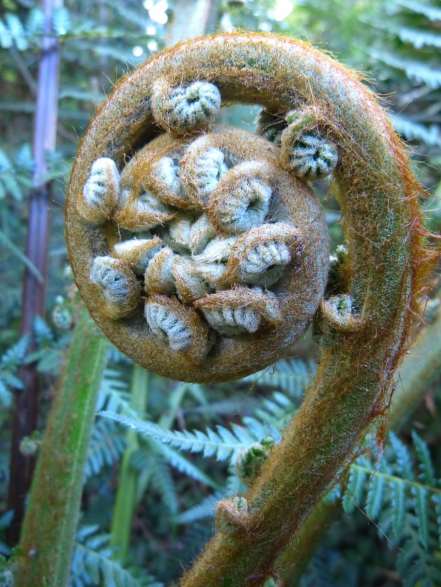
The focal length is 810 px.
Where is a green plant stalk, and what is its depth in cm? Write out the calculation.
Position in the image: (128, 471)
Edges: (118, 555), (140, 367)
Size in the image = √((140 - 118)² + (555 - 367)²) = 189 px
Real size ≈ 9.3 cm
Depth = focal length × real size / size in the image = 810 × 9.3 / 189 = 39.9 cm
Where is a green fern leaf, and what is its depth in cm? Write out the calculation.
Position in the image: (189, 439)
Edges: (99, 414), (260, 439)
Size in the image = √((260 - 99)² + (439 - 414)²) = 163 px
Real size ≈ 6.6 cm
Depth = focal length × real size / size in the image = 810 × 6.6 / 163 = 32.8 cm
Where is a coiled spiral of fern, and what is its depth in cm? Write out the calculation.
Position in the image: (219, 206)
Edges: (144, 364), (294, 44)
Size in the image = √((294 - 144)² + (364 - 44)²) = 353 px
Real size ≈ 10.7 cm
Depth = focal length × real size / size in the image = 810 × 10.7 / 353 = 24.6 cm
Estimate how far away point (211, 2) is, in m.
0.39
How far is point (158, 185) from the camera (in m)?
0.24
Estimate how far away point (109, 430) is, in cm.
39.1
